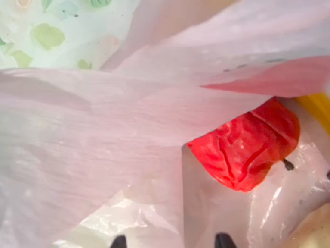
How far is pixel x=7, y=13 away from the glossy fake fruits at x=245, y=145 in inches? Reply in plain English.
Around 13.2 inches.
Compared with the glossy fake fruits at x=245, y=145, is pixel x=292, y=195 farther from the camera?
yep
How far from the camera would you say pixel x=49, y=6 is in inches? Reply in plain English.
I'd say 12.6 inches.
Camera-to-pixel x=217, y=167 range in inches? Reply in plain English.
7.2 inches, roughly.
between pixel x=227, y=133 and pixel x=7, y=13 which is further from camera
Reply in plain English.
Pixel x=7, y=13 lies farther out.
